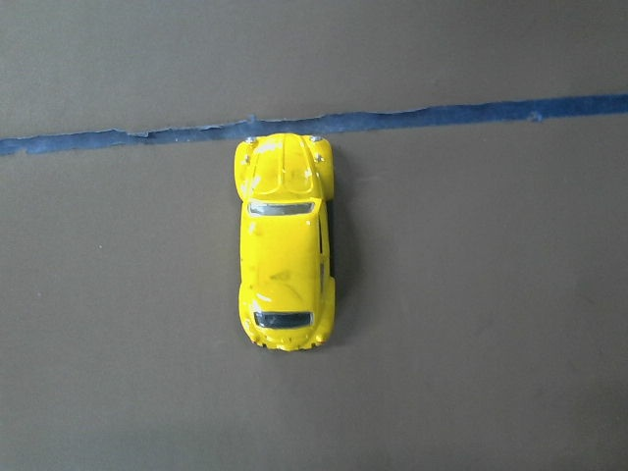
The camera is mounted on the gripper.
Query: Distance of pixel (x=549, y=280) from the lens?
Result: 23.1 centimeters.
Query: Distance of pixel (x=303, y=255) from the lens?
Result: 20.0 centimeters.
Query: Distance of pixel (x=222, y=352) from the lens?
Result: 23.9 centimeters.
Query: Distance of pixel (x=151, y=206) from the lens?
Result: 23.8 centimeters.
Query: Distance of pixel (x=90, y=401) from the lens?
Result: 24.3 centimeters.
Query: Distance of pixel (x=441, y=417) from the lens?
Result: 23.5 centimeters.
